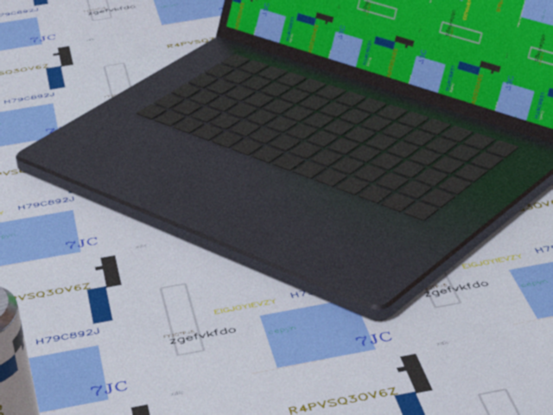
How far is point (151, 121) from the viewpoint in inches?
47.37

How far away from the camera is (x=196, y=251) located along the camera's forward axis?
107.6cm

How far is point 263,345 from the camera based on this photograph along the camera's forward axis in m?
0.98

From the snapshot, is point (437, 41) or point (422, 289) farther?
point (437, 41)

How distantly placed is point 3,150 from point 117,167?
0.11 meters

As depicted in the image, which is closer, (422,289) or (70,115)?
(422,289)

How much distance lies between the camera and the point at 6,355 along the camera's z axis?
0.80 metres

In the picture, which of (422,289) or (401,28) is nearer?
(422,289)

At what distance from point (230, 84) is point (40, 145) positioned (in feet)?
0.51

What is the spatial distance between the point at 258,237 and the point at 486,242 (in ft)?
0.48

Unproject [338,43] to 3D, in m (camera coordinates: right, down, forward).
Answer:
(0.047, -0.124, 1.242)

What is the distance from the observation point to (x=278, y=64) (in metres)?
1.26

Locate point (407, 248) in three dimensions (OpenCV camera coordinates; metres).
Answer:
(0.083, 0.026, 1.038)

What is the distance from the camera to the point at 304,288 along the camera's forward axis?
3.358 ft

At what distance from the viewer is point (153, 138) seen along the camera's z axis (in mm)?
1181

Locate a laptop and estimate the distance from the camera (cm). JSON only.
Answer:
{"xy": [330, 140], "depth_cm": 115.8}

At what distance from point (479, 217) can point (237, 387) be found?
0.21m

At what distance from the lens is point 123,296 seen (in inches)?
40.89
